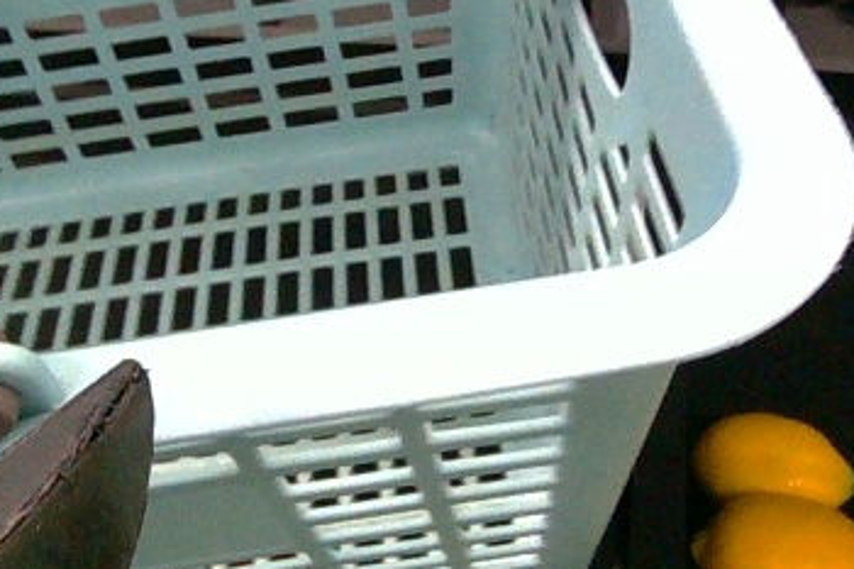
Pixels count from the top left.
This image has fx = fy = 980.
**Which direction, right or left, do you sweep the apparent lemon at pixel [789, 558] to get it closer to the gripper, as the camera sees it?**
left

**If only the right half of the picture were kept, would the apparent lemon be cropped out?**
no

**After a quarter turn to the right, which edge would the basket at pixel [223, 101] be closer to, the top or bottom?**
top

